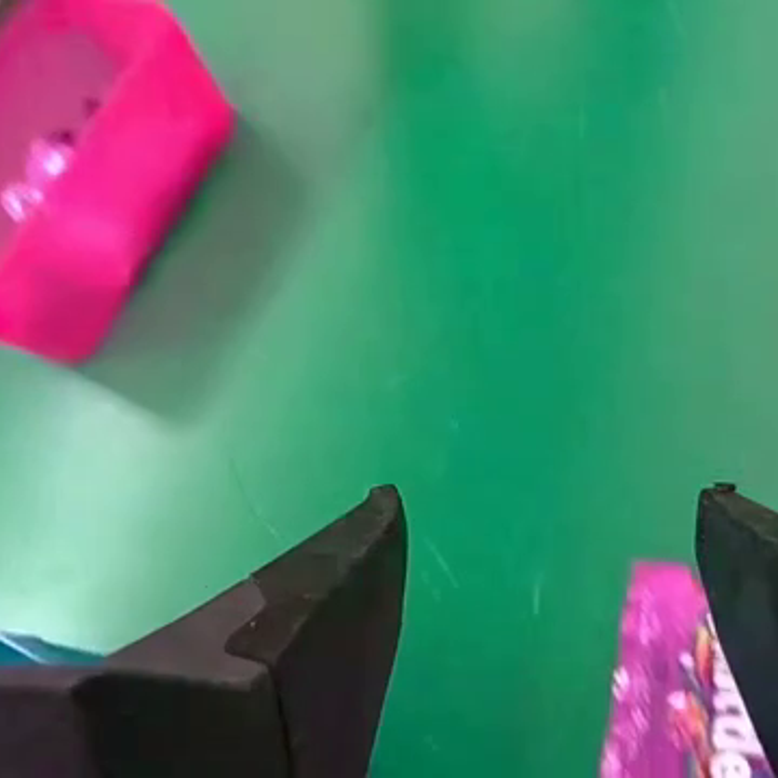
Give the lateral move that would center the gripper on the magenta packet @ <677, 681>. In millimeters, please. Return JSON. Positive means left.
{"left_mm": -47}
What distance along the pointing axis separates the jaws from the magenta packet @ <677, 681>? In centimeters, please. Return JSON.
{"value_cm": 7.4}
